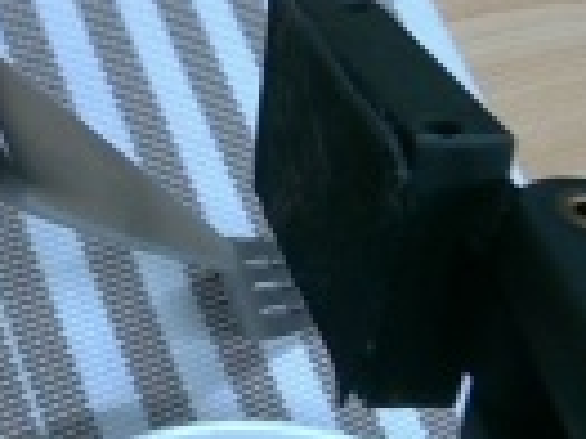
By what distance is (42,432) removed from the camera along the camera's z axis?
20.2cm

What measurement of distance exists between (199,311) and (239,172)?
0.128ft

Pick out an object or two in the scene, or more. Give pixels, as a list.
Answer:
- fork (100, 203)

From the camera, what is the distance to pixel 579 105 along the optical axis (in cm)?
32.7

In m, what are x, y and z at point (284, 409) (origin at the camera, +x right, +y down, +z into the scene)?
(-0.003, 0.043, 0.235)

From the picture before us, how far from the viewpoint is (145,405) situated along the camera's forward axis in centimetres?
21.7

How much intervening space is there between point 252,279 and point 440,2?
0.123m

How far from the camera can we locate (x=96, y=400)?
211 millimetres

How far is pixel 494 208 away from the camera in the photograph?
8.6 centimetres

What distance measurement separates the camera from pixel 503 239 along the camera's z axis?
3.32 inches

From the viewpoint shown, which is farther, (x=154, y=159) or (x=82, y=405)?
(x=154, y=159)

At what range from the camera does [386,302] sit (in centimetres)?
8.9

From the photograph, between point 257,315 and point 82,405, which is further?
point 257,315

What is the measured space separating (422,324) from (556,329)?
0.018 meters

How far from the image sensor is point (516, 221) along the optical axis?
82mm

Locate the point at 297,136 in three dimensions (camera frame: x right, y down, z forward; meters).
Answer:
(0.000, -0.009, 0.104)

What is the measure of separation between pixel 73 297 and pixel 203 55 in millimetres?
77

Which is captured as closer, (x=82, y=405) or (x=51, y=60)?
(x=82, y=405)
